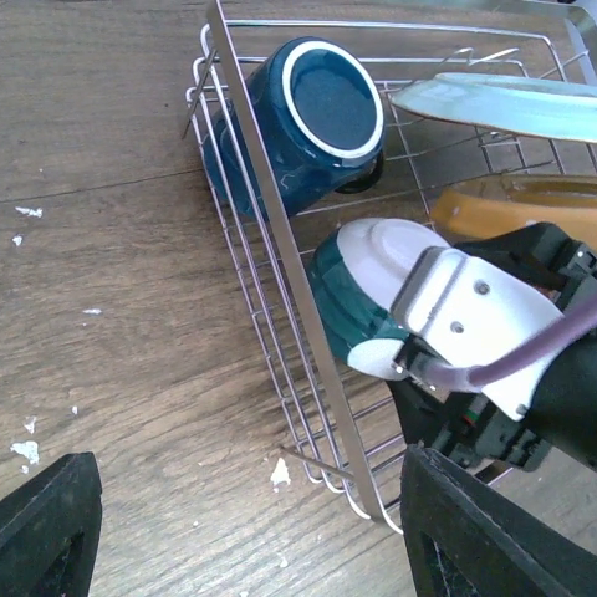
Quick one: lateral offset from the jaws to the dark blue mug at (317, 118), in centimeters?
It comes to 3.7 centimeters to the right.
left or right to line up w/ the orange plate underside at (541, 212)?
Easy: right.
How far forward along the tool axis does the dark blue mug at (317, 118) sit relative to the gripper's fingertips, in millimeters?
About 207 millimeters.
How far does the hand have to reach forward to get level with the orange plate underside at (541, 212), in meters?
About 0.244 meters.
